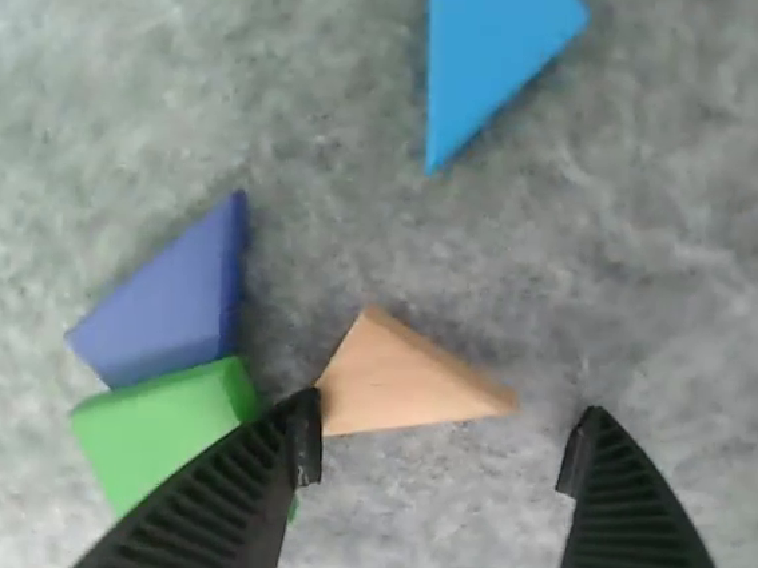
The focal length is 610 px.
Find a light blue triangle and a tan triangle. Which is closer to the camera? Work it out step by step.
Light blue triangle: pixel (487, 54), depth ~ 9.5 cm
Tan triangle: pixel (399, 382), depth ~ 11.6 cm
Depths: 9.5 < 11.6
Closer to the camera: light blue triangle
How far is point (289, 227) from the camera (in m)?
0.118
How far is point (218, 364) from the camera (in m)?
0.115
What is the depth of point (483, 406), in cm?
11.4
